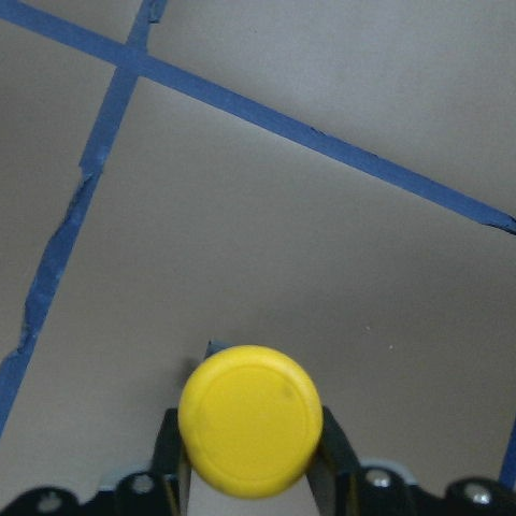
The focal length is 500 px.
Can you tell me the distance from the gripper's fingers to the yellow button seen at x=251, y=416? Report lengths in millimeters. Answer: approximately 21 millimeters
